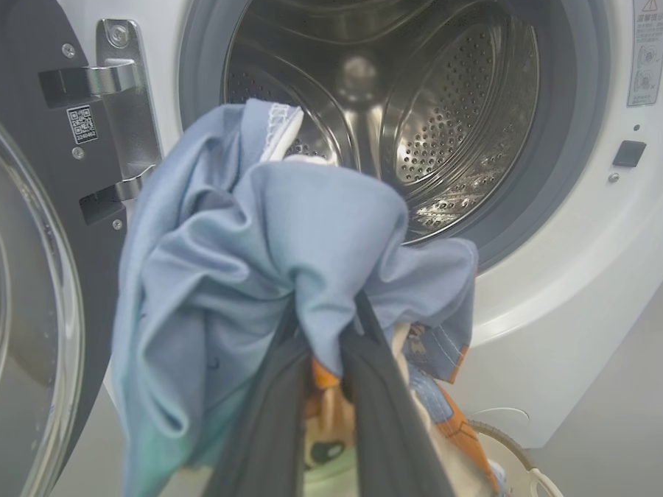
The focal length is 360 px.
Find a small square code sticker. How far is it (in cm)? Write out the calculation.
Position in the image: (81, 123)
Endpoints: (77, 106), (87, 142)
Size in the image = sqrt((87 - 77)^2 + (142 - 106)^2) = 37 px
Physical size: about 2.1 cm
Distance from the camera = focal length * physical size / size in the image = 360 * 2.1 / 37 = 20.4 cm
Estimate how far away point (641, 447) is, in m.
0.574
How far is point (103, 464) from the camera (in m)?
0.495
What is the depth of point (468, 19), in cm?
54.2
